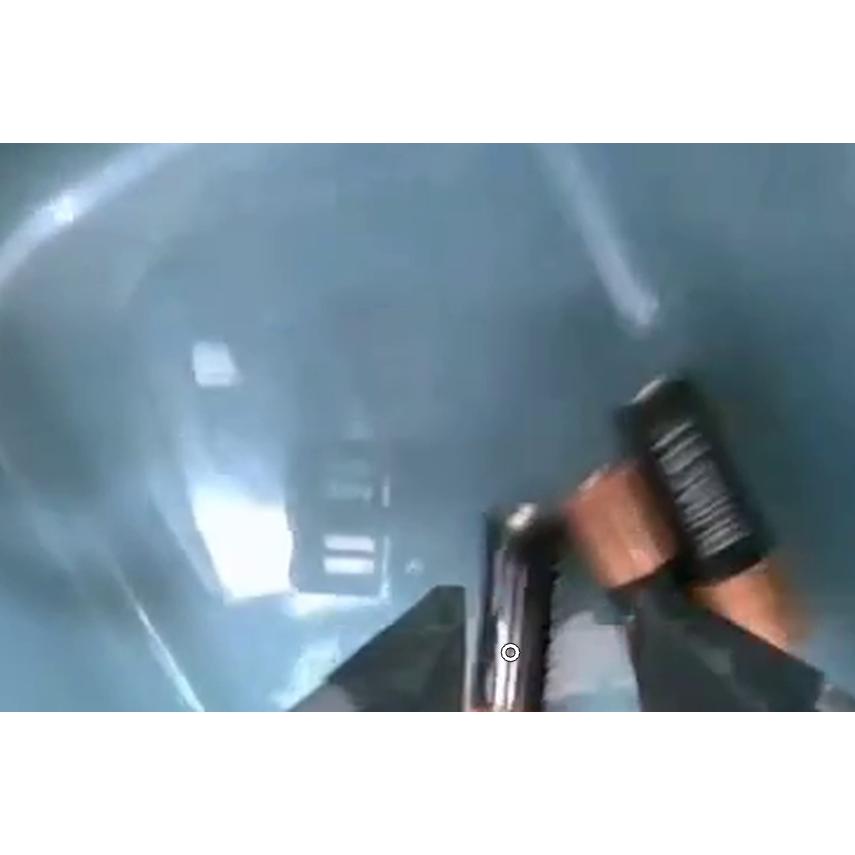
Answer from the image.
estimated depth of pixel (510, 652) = 5 in
